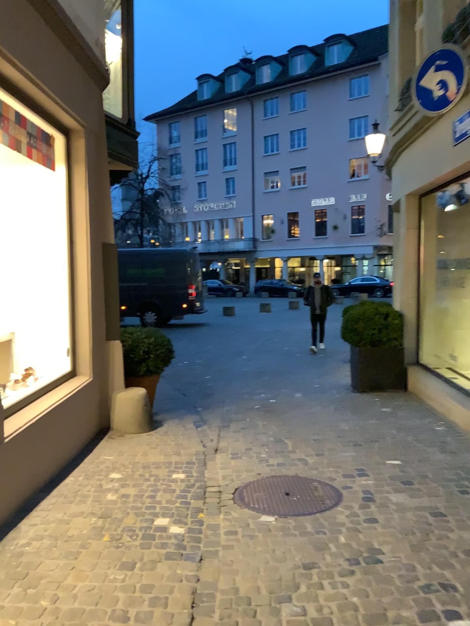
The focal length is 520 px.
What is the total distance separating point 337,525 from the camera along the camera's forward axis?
118 inches

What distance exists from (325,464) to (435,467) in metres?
0.81

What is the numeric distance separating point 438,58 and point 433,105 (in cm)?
35

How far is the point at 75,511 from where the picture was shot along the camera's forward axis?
10.6 ft

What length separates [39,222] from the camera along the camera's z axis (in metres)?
4.92

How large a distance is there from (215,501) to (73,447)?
1504 mm

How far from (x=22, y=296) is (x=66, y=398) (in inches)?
46.3

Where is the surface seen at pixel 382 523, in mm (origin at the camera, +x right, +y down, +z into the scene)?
(850, 1249, 2996)

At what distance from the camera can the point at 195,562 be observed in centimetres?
264

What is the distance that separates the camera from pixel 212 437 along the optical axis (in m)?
4.87

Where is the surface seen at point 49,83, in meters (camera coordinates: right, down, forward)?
(-1.35, -1.63, 3.81)

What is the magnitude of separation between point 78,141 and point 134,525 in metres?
3.43

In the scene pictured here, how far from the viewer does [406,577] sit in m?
2.44

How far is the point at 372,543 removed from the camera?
9.10ft

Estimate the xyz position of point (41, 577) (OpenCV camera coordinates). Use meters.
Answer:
(-0.92, 1.29, 2.49)

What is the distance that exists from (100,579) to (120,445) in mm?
2185

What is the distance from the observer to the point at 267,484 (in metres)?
3.71

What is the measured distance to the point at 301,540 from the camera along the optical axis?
2844 millimetres
